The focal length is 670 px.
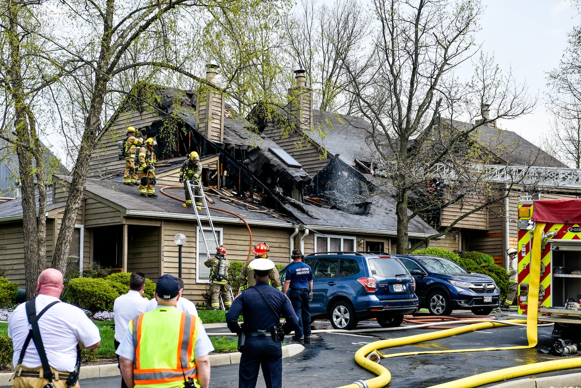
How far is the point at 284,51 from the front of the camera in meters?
16.7

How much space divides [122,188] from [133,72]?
488 cm

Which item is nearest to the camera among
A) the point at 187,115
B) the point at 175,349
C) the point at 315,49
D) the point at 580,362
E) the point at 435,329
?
the point at 175,349

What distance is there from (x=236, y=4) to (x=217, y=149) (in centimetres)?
961

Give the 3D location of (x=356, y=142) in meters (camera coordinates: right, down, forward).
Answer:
(3.28, -2.53, 33.38)

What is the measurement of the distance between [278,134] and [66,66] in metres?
17.8

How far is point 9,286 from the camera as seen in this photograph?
17016mm

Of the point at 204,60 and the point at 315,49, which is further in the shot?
the point at 315,49

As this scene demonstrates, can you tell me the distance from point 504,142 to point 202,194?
2519cm

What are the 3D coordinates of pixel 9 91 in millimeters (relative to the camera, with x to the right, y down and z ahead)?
(-5607, -2039, 13406)

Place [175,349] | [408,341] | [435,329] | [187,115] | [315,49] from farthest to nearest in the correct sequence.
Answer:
[187,115] → [315,49] → [435,329] → [408,341] → [175,349]

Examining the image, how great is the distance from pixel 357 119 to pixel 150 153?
18.1 metres

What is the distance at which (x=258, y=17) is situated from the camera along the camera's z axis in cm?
1553

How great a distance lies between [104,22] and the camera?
49.5ft

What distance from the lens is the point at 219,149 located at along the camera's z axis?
24453 millimetres

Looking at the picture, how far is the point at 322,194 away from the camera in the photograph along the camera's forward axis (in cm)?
2780

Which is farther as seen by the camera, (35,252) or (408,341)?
(35,252)

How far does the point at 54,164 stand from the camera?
543 inches

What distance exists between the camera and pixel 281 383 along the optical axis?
6441 mm

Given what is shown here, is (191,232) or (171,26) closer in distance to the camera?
(171,26)

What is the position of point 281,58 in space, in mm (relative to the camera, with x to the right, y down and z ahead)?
(-205, -3190, 15812)

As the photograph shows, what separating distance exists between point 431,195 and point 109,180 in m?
12.8

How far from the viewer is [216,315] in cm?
1658
